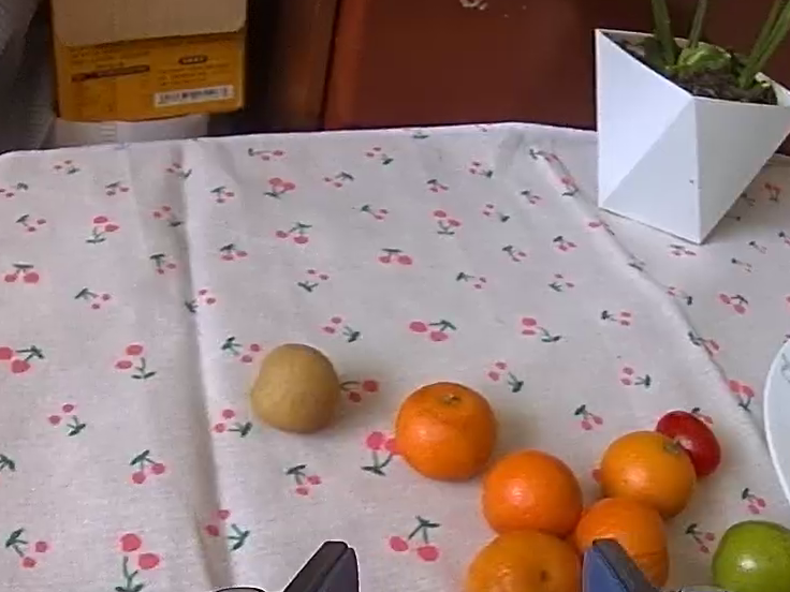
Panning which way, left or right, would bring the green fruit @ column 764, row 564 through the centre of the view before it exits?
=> right
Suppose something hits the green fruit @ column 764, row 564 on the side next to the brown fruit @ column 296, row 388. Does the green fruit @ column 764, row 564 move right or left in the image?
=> right
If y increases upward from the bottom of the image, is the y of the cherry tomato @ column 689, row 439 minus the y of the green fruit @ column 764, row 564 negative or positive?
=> positive
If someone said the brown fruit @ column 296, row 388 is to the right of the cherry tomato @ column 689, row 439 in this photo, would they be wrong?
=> yes
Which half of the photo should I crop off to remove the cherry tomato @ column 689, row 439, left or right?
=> right
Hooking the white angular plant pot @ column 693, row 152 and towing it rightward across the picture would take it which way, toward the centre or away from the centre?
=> away from the centre
